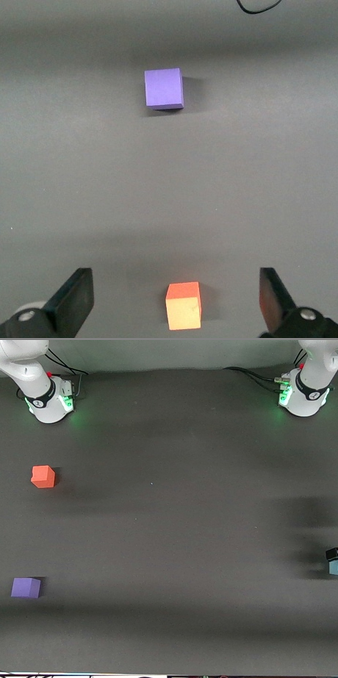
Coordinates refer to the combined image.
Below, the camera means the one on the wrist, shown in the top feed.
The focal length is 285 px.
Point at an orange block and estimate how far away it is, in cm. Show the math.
Position in the image: (183, 306)
Edge pixels: (166, 307), (200, 305)
Size in the image = sqrt((200 - 166)**2 + (307 - 305)**2) = 34 px
Actual size ~ 6.5 cm
Distance from the camera = focal length * actual size / size in the image = 285 * 6.5 / 34 = 54.5 cm
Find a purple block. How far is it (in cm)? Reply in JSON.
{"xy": [164, 88], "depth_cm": 48.8}
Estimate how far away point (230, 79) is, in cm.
53.5
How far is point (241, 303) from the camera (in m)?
0.583
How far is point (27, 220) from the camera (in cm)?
58.9
